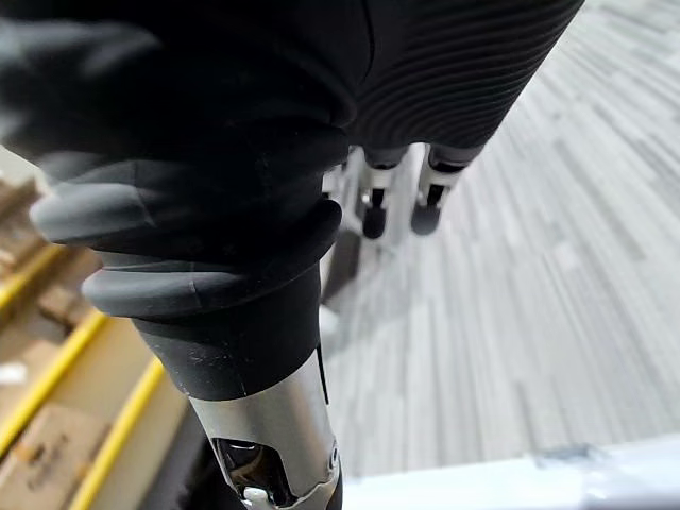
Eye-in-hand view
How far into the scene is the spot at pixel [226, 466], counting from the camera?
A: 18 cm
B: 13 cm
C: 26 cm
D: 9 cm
D: 9 cm
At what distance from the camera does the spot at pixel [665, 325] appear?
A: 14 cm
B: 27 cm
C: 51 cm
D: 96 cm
C: 51 cm
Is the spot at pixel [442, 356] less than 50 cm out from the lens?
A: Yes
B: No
B: No
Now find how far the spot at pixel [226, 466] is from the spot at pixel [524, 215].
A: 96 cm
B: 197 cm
A: 96 cm
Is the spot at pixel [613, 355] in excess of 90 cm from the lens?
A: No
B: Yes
A: No
